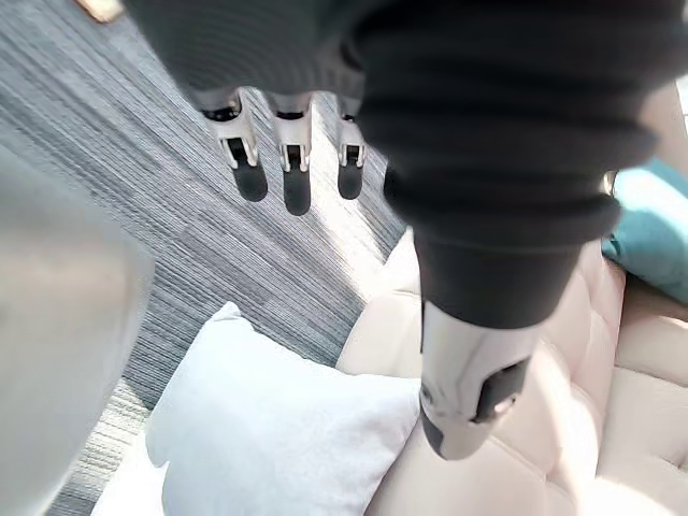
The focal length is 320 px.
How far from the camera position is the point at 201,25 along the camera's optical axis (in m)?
0.063

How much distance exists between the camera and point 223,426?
44.1cm

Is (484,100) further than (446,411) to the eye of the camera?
No

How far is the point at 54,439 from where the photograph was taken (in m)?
0.167

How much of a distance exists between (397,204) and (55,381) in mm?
195

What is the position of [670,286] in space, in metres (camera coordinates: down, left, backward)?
(0.052, -0.811, -0.826)

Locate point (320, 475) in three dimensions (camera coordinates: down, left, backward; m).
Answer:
(0.238, 0.036, -0.370)

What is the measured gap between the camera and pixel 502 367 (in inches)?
3.83

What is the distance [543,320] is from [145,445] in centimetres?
60.5

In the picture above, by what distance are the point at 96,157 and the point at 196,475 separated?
486 mm

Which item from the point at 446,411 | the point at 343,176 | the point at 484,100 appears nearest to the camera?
the point at 484,100

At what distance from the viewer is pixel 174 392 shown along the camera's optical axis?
0.519m

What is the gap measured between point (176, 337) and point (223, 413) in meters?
0.179

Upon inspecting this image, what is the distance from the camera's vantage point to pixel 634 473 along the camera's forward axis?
0.697m

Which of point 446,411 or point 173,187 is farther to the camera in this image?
point 173,187

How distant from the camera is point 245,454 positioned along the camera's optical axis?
408mm

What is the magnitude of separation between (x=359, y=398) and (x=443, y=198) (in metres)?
0.392

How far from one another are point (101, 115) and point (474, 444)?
0.657 m

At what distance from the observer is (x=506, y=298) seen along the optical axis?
0.245 feet

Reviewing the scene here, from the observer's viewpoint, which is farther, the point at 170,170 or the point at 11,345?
the point at 170,170

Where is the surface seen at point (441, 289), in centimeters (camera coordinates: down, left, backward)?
(0.5, -2.1, -7.6)

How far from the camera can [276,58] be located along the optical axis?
0.212ft

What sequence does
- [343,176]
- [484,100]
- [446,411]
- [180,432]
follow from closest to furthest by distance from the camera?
[484,100], [446,411], [343,176], [180,432]
